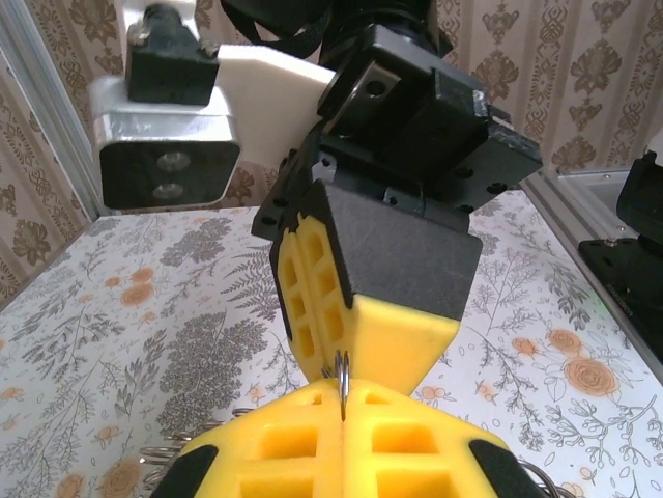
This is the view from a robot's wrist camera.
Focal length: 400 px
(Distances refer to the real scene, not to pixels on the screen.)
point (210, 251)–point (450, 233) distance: 488 millimeters.
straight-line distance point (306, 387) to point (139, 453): 321 millimeters.
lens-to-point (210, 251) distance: 570 millimeters.
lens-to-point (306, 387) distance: 84 millimeters.
